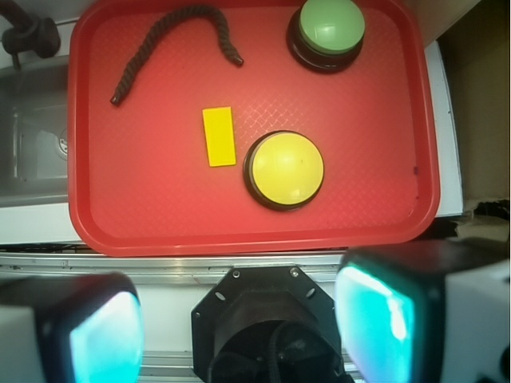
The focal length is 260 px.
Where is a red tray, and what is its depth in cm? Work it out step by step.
Pixel: (104, 199)
Edges: (68, 128), (433, 128)
Span in pixels = 433 − 68 = 365 px
Actual span ≈ 41.1 cm
Distance = focal length × actual span / span in pixels = 260 × 41.1 / 365 = 29.3 cm
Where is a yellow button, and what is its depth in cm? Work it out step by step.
Pixel: (284, 169)
Edges: (251, 168), (323, 168)
Span in pixels = 323 − 251 = 72 px
Actual span ≈ 7.4 cm
Distance = focal length × actual span / span in pixels = 260 × 7.4 / 72 = 26.7 cm
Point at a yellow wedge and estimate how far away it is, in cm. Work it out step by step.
Pixel: (219, 136)
Edges: (216, 108), (222, 166)
Span in pixels = √((222 − 216)² + (166 − 108)²) = 58 px
Actual span ≈ 6.2 cm
Distance = focal length × actual span / span in pixels = 260 × 6.2 / 58 = 27.8 cm
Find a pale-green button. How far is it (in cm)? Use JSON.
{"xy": [326, 33], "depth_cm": 26.4}
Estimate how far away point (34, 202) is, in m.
0.29
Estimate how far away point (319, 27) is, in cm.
26.4
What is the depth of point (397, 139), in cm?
29.8
